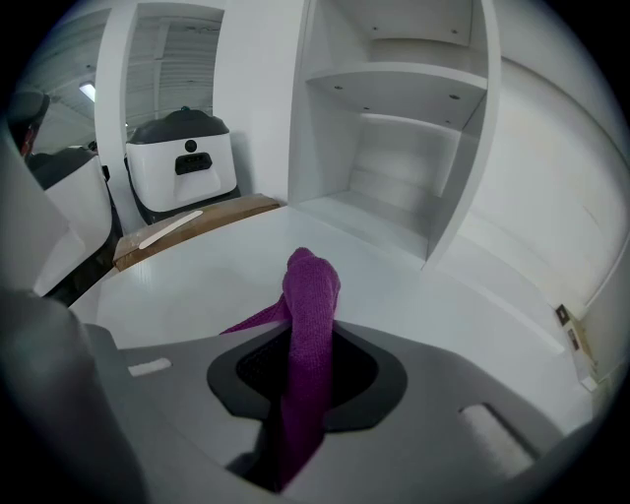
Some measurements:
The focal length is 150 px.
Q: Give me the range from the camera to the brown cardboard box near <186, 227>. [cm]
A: 37.0 cm
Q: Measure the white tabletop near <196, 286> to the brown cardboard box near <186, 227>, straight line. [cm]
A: 36.6 cm
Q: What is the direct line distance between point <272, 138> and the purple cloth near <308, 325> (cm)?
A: 76.6 cm
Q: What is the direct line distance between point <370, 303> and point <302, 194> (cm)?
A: 24.6 cm
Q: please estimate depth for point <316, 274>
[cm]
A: 9.6 cm
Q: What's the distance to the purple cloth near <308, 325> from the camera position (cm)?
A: 8.1 cm
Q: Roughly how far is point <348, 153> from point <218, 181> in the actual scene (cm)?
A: 62.0 cm
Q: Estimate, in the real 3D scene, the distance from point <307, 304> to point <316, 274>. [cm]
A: 2.0 cm
